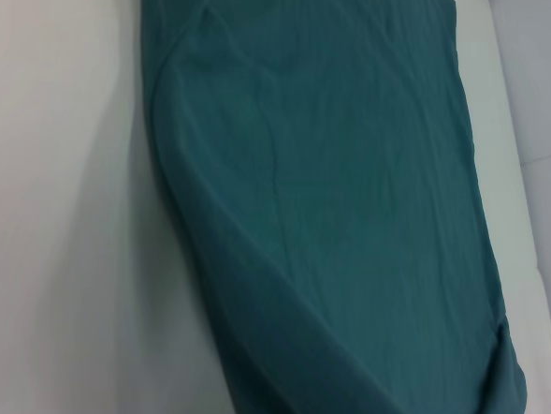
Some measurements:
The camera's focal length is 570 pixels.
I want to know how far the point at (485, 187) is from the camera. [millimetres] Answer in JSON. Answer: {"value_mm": 707}
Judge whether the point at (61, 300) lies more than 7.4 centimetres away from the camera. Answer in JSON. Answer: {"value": true}
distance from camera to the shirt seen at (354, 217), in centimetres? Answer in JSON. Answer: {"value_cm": 35.9}
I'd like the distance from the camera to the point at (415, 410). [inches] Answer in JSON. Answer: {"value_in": 14.3}
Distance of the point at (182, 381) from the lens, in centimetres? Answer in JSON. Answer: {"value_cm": 20.5}
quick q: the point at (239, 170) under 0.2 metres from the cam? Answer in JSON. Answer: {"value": false}
